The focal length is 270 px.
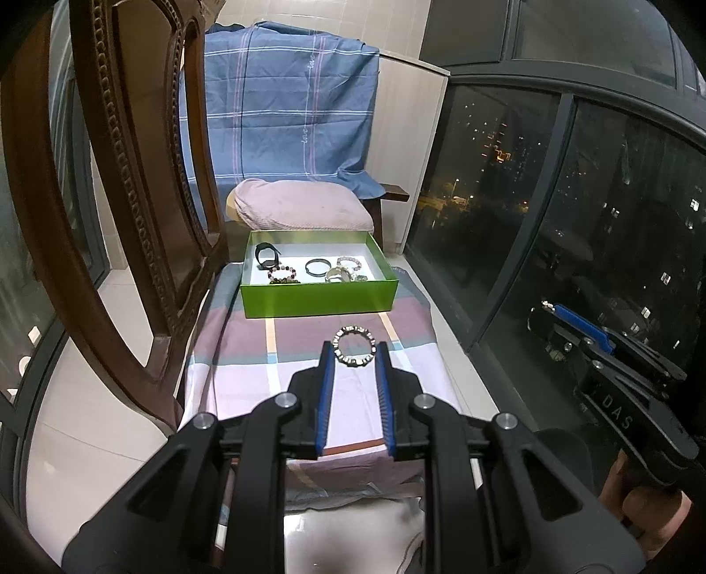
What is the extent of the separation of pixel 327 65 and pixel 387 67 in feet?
0.94

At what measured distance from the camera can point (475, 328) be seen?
0.99 metres

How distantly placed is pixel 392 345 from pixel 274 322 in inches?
8.13

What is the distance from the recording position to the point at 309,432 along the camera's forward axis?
2.56 inches

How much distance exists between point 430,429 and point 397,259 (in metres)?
1.54

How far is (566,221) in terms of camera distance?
60.6 cm

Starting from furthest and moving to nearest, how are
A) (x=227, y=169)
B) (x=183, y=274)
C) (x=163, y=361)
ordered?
(x=227, y=169) > (x=183, y=274) > (x=163, y=361)

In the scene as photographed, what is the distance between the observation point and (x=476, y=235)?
1044mm

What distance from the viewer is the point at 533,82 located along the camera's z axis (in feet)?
1.89

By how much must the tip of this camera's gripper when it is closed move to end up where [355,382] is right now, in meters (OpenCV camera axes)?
(0.005, 0.114, 0.247)

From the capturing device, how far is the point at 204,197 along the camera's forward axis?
437 millimetres

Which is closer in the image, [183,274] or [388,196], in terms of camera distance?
[183,274]

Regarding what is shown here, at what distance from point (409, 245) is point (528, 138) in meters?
0.98

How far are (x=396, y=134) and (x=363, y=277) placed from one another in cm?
96.1

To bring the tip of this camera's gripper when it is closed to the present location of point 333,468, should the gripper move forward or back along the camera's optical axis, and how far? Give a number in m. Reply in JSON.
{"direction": "forward", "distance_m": 0.153}

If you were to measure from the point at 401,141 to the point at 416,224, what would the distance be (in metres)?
0.50

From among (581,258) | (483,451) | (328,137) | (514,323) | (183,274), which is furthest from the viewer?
(328,137)

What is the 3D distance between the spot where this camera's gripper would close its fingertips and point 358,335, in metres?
0.01

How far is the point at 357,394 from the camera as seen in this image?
1.181ft

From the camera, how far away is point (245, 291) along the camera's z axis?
0.41 meters

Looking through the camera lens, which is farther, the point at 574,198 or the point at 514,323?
the point at 514,323

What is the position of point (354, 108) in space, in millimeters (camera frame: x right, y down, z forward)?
(8, -772, 1047)

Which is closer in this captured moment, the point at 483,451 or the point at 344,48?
the point at 483,451

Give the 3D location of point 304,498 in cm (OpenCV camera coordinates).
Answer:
(-8.9, 39.9, 37.1)

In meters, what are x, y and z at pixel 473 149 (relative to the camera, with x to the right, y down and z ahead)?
(0.534, -0.575, 1.011)

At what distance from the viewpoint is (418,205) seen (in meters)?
1.50

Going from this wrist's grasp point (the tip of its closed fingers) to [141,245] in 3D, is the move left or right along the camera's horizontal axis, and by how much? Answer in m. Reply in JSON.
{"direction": "left", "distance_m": 0.221}
